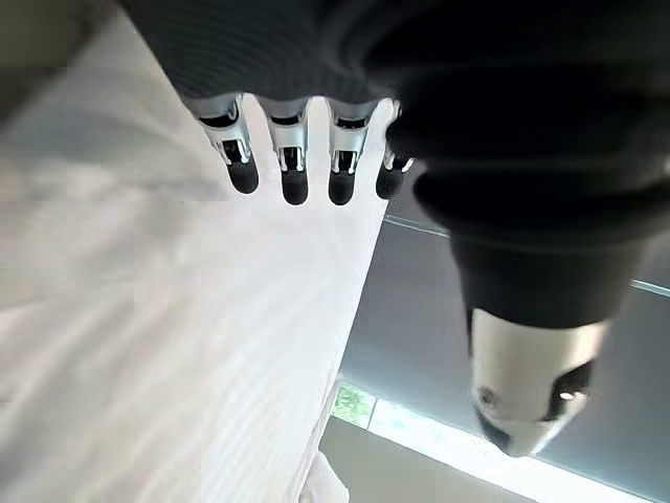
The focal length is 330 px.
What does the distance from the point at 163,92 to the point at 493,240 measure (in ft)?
0.487

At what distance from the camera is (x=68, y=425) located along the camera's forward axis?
158 millimetres

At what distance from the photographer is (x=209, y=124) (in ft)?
0.351

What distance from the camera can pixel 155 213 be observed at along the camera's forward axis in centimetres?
15.0

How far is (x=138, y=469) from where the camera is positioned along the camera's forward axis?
0.653 feet

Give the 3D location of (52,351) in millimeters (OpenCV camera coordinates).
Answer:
(-123, 35, 140)

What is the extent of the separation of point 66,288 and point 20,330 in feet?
0.074

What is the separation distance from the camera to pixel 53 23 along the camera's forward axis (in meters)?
0.111

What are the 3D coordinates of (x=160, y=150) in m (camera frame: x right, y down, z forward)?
(-0.079, -0.052, 0.144)

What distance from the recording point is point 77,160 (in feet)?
0.412

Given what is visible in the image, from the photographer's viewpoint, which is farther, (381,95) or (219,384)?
(219,384)

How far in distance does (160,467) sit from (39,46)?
0.234 metres

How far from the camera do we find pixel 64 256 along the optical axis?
0.130 m

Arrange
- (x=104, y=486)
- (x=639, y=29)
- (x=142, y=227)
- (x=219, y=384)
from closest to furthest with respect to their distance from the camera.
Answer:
(x=639, y=29)
(x=142, y=227)
(x=104, y=486)
(x=219, y=384)

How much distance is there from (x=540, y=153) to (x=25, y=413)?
206mm

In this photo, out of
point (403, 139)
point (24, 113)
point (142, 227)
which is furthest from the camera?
point (142, 227)

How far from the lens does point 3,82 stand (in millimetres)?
106

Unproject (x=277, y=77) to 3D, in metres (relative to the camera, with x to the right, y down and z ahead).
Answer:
(-0.014, -0.042, 0.072)

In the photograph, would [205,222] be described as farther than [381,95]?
Yes

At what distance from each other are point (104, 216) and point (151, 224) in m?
0.019

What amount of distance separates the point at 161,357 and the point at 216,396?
82 millimetres

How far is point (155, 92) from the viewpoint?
0.452ft

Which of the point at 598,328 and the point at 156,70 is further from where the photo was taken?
the point at 156,70
